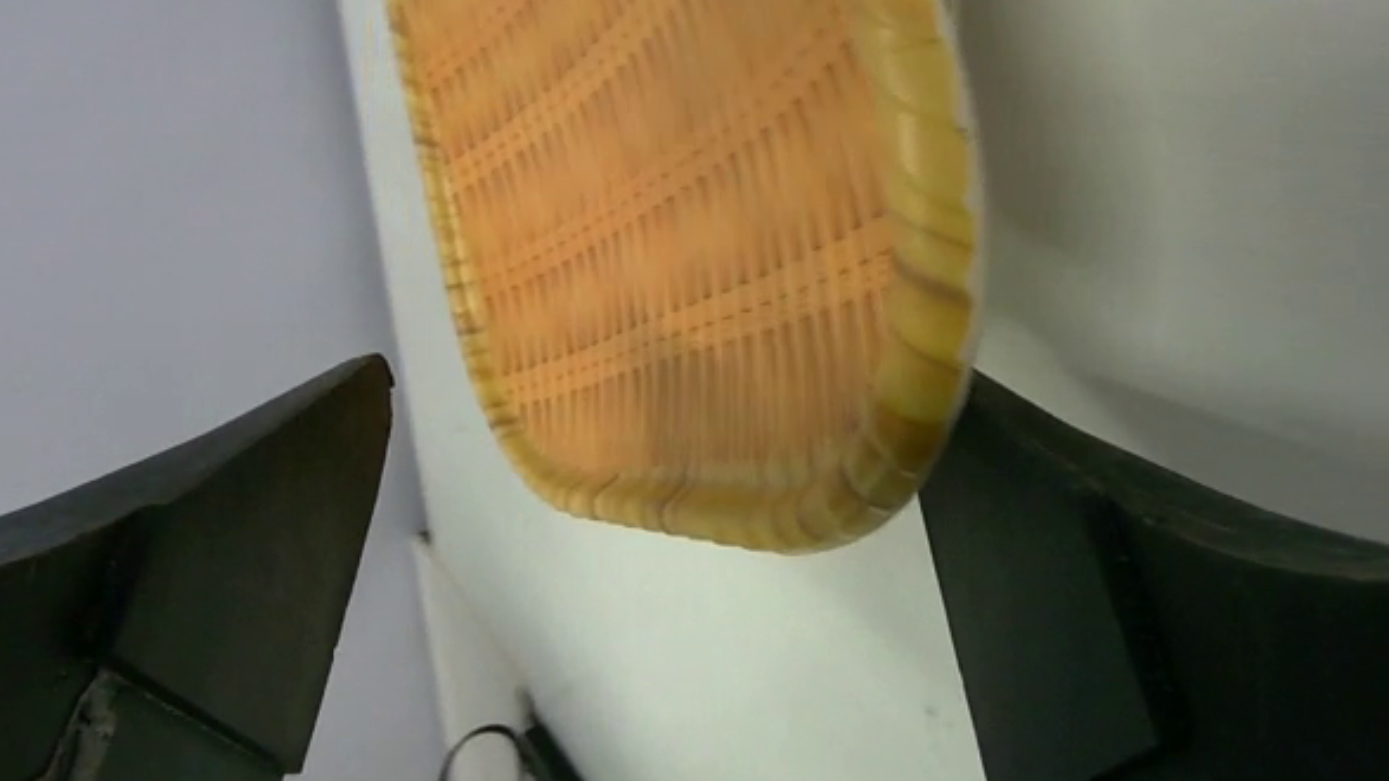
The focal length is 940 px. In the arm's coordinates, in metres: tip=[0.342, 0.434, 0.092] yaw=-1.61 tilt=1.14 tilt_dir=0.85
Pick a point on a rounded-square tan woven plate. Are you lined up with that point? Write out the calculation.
Rounded-square tan woven plate: at (682, 74)
Where the gripper would land if it went straight down: (753, 348)
Gap right in the picture ~ -0.027 m
Gap up in the picture ~ 0.044 m
Picture right, in the arm's axes = (cos(yaw), sin(yaw)) = (cos(-1.61), sin(-1.61)) = (-0.039, -0.999)
Picture up, in the arm's axes = (-sin(yaw), cos(yaw)) = (0.999, -0.039)
Move = gap right * picture right + gap up * picture up = -0.027 * (-0.039, -0.999) + 0.044 * (0.999, -0.039) = (0.045, 0.025) m
Goal = tip + move = (0.342, 0.434) + (0.045, 0.025) = (0.387, 0.459) m
Distance to move = sqrt(0.045**2 + 0.025**2) = 0.051 m
Lined up (within 0.02 m)? 0.051 >= 0.02, so no
